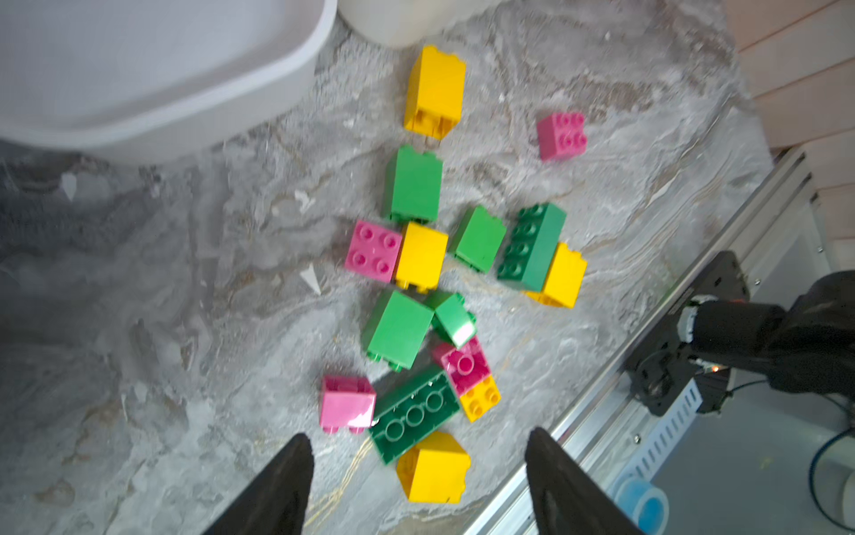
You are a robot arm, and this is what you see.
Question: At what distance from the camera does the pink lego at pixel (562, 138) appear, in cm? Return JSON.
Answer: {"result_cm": 24.5}

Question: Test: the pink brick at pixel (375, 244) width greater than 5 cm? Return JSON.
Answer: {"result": false}

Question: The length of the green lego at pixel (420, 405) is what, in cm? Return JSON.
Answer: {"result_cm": 6.4}

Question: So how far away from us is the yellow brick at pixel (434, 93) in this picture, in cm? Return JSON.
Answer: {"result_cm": 19.7}

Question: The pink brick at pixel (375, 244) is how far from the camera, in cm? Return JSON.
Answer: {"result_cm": 19.9}

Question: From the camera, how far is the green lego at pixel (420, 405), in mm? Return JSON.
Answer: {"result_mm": 209}

